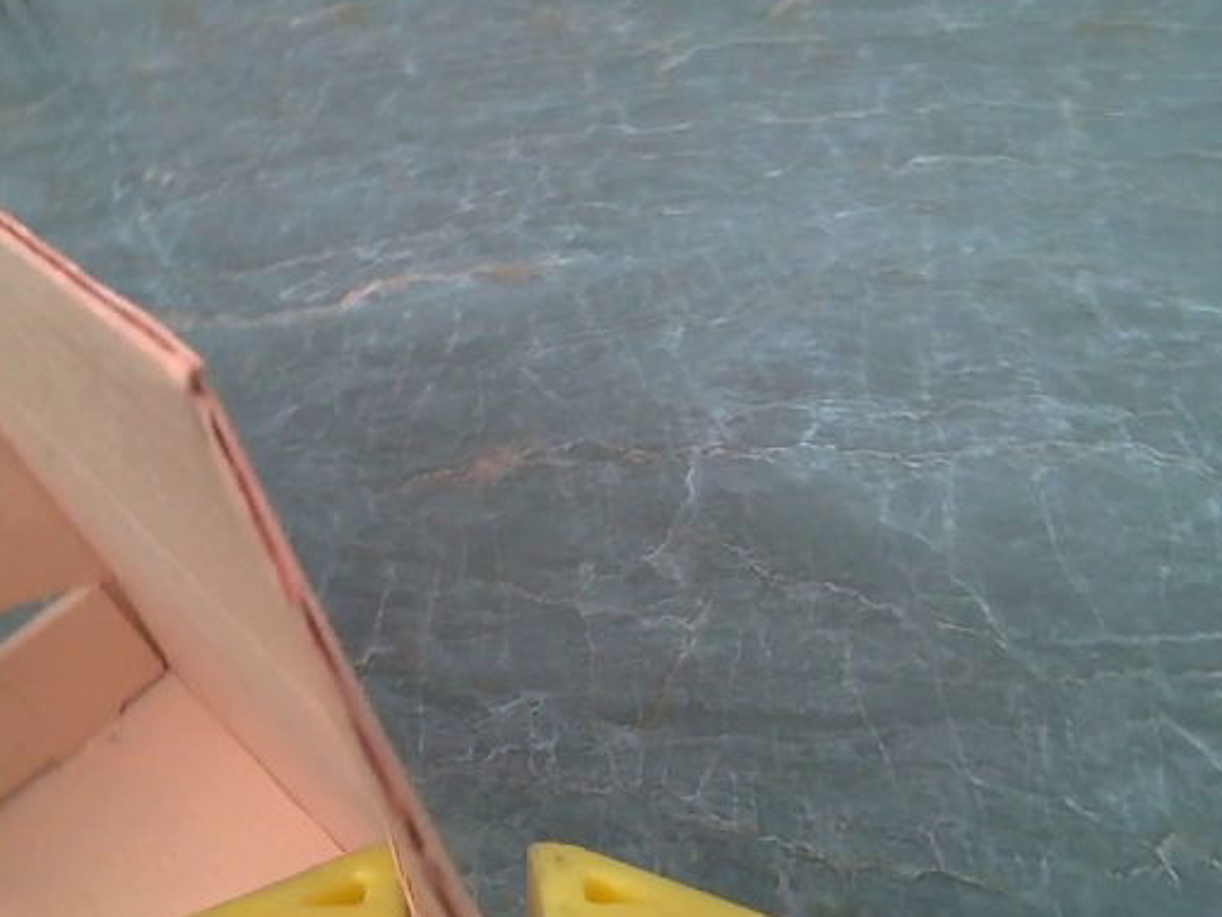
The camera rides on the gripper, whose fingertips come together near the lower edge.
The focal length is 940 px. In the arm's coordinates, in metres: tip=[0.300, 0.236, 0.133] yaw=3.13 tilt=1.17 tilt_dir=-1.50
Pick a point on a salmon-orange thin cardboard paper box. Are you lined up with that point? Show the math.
Salmon-orange thin cardboard paper box: pixel (167, 747)
Going straight down, the gripper lands at: (482, 890)
Gap right in the picture ≈ -0.105 m
Gap up in the picture ≈ 0.083 m
Picture right, in the arm's axes = (cos(yaw), sin(yaw)) = (cos(3.13), sin(3.13)) = (-1.000, 0.012)
Picture up, in the arm's axes = (-sin(yaw), cos(yaw)) = (-0.012, -1.000)
Move = gap right × picture right + gap up × picture up = -0.105 × (-1.000, 0.012) + 0.083 × (-0.012, -1.000) = (0.104, -0.084) m
New position = tip + move = (0.300, 0.236) + (0.104, -0.084) = (0.404, 0.152) m
Distance to move = √(0.104² + (-0.084)²) = 0.134 m
Lined up (within 0.02 m)? 0.134 ≥ 0.02, so no
